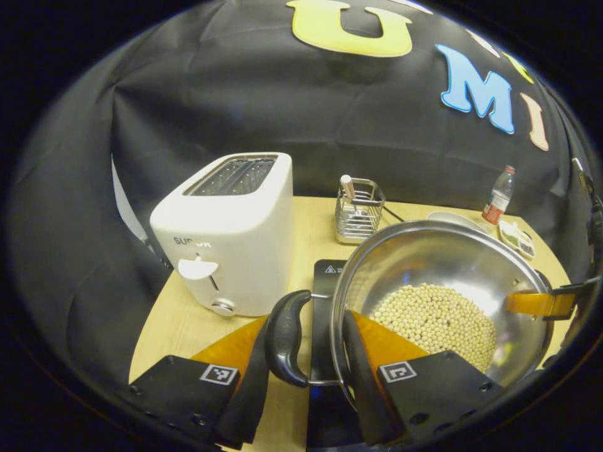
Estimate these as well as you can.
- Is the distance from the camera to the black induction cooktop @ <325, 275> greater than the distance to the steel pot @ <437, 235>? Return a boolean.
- true
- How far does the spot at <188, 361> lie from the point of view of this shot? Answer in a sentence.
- The z-distance from the camera to the spot at <188, 361> is 6.1 cm.
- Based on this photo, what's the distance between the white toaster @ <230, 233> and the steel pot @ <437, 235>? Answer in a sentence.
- The segment joining the white toaster @ <230, 233> and the steel pot @ <437, 235> has a length of 22.9 cm.
